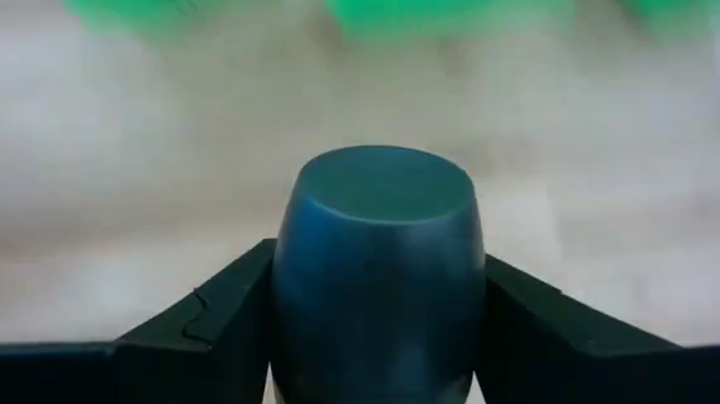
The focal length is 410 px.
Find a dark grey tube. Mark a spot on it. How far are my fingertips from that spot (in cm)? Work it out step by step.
Where the fingertips would meet: pixel (364, 258), depth ~ 11.0 cm
Dark grey tube: pixel (378, 266), depth ~ 7.1 cm
Forward = object depth - fingertip depth = 7.1 - 11.0 = -3.9 cm
Right of the fingertips ~ -0.1 cm
Down from the fingertips ~ -0.5 cm
Total distance = sqrt(forward**2 + right**2 + down**2) = sqrt((-3.9)**2 + (-0.1)**2 + (-0.5)**2) = 3.9 cm
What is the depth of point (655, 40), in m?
0.256
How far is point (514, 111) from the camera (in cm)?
25.6
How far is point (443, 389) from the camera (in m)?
0.078
